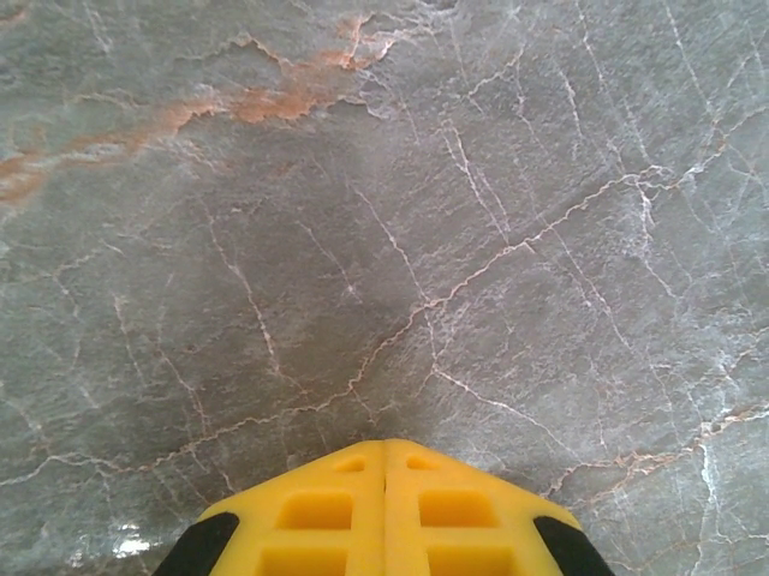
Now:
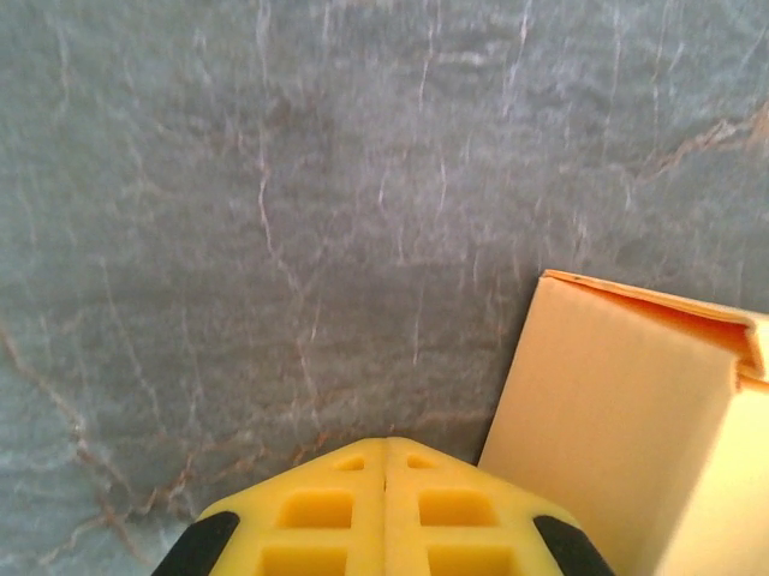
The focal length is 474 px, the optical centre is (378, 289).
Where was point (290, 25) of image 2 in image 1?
out of view
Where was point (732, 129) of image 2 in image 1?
out of view
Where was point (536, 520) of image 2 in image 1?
on the gripper
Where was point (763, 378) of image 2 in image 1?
out of view
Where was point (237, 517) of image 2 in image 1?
on the gripper
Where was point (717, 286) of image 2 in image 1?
out of view
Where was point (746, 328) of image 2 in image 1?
out of view
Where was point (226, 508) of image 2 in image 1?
on the gripper
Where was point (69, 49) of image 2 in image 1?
out of view
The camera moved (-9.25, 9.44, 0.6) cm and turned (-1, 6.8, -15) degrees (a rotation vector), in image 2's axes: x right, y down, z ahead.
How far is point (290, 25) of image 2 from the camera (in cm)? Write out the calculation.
Match in image 1: out of view, so can't triangulate
Depth ≈ 7.0 cm
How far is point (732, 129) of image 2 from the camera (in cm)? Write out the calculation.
Match in image 1: out of view, so can't triangulate
Depth ≈ 9.6 cm
